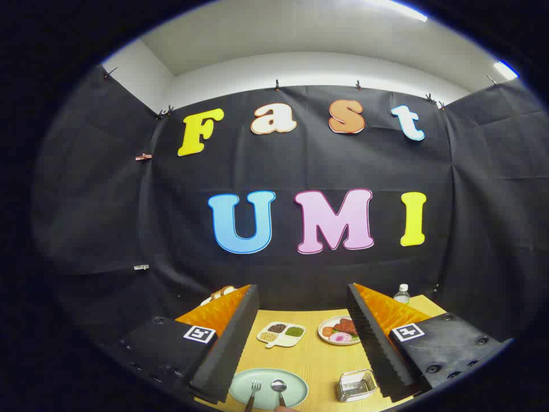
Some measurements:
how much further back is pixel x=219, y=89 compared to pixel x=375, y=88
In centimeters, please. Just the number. 19.0
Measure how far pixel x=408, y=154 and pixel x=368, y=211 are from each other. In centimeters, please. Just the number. 40.6
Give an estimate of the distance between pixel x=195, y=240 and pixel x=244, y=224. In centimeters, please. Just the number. 28.7
